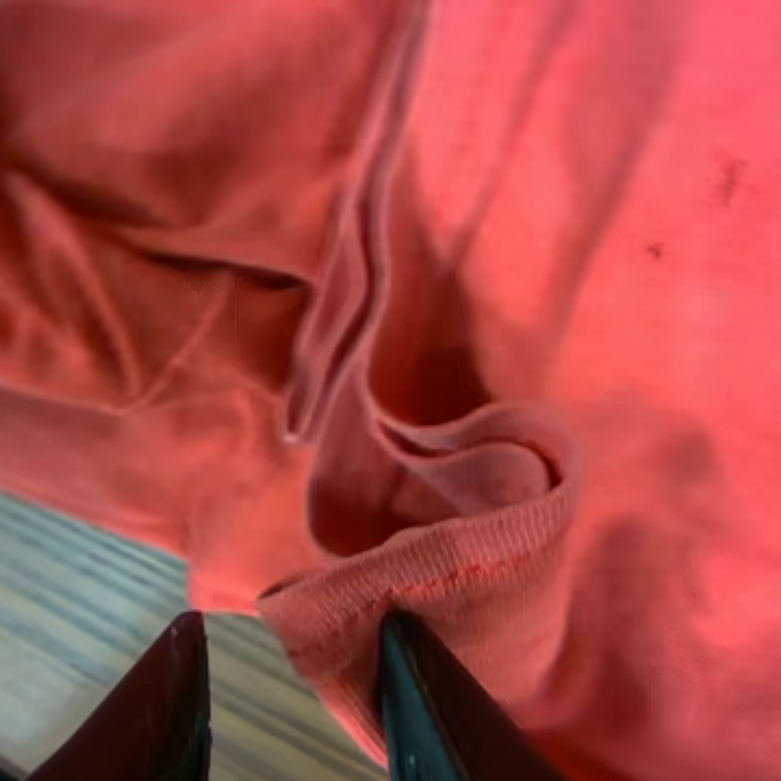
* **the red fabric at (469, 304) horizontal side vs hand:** Right
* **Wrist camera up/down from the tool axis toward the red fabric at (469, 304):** Up
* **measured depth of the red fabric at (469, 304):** 11 cm
